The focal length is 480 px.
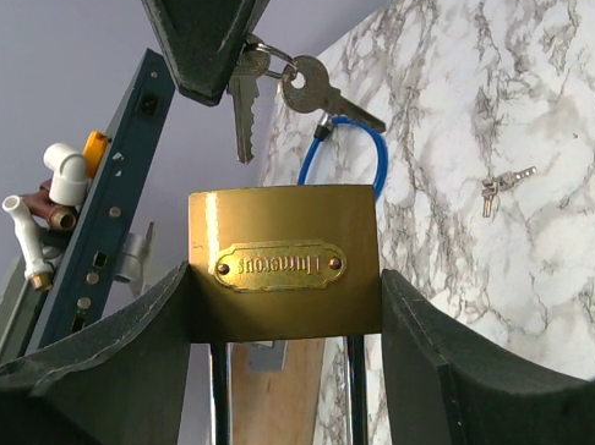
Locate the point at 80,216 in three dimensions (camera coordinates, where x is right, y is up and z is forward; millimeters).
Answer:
(-230, 6, 513)

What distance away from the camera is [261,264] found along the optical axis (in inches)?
5.44

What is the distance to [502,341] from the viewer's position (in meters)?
0.429

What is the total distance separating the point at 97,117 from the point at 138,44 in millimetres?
182

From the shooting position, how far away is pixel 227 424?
0.453 ft

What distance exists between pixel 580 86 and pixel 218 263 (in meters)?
0.463

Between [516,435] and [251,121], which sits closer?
[516,435]

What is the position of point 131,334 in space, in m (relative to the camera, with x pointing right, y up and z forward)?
(-0.032, -0.022, 0.093)

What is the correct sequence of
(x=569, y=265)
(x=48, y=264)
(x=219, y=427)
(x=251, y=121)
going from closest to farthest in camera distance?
(x=219, y=427)
(x=251, y=121)
(x=569, y=265)
(x=48, y=264)

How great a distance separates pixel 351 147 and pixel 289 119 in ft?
0.861

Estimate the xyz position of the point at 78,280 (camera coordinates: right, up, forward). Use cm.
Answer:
(-20.1, -5.4, 44.5)

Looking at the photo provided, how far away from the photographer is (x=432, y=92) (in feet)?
2.092

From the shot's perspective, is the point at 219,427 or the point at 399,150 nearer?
the point at 219,427

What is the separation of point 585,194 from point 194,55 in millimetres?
396

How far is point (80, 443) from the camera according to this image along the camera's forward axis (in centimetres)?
6.9

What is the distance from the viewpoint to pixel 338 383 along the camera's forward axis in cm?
58.0

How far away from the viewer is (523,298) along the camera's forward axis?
0.427 m

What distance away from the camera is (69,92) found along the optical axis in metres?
0.792

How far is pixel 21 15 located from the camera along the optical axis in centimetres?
77.7

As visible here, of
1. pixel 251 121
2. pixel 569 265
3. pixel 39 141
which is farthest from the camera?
pixel 39 141

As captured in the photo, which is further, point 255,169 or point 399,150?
point 255,169

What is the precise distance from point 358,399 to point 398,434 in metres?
0.028

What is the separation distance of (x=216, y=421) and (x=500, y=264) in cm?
39.2
